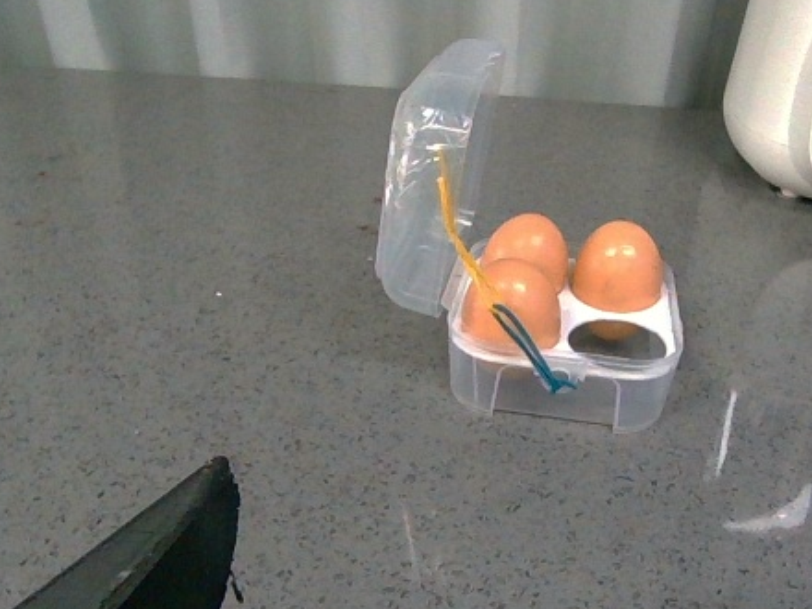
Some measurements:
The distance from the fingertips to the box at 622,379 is 0.197 metres.
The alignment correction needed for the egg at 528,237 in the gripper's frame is 0.018 metres to the right and 0.060 metres down.
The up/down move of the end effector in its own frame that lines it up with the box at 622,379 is 0.093 metres down.
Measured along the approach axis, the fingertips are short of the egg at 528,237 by 0.231 metres.
